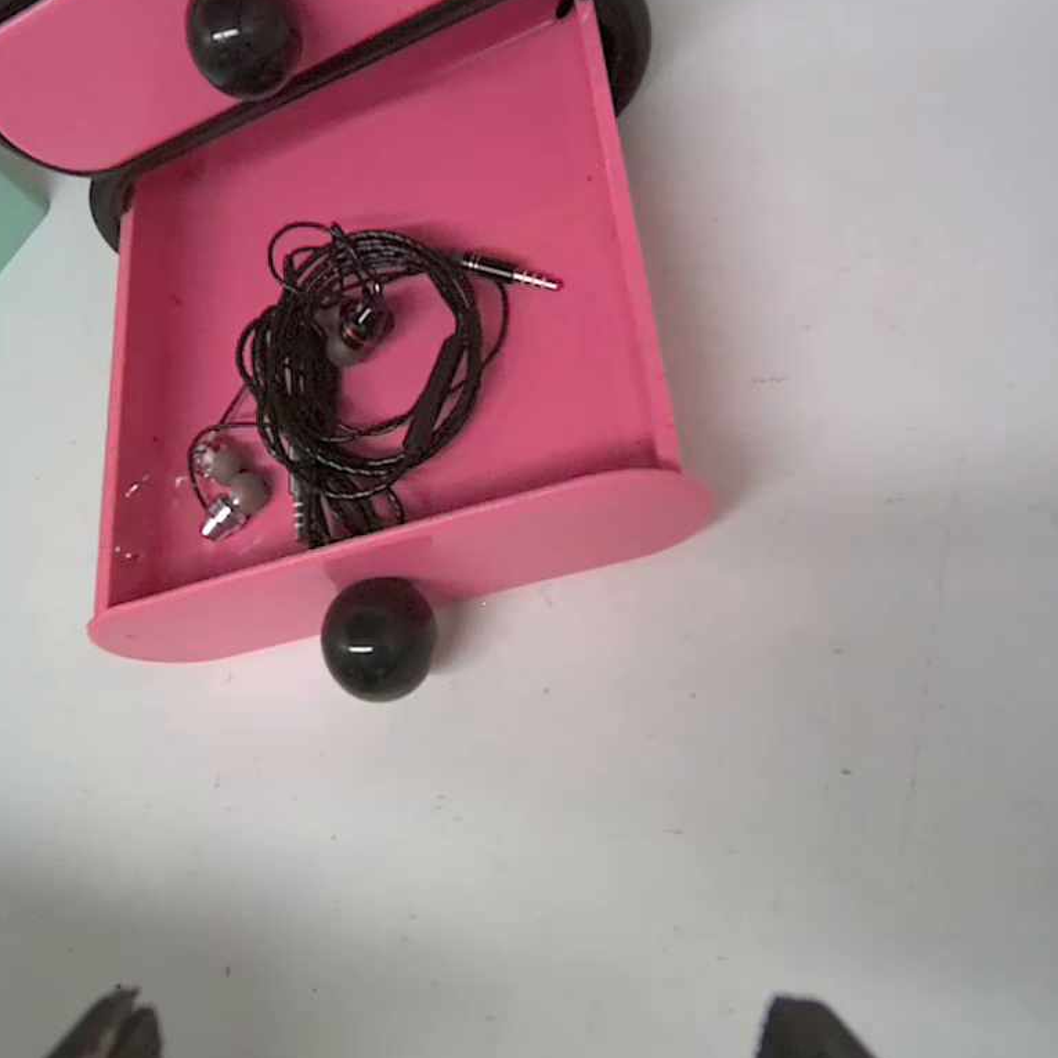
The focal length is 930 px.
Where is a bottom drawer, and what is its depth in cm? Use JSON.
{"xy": [462, 147], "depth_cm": 31.6}
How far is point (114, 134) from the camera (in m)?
0.291
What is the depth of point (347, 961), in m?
0.241
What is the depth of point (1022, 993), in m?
0.182
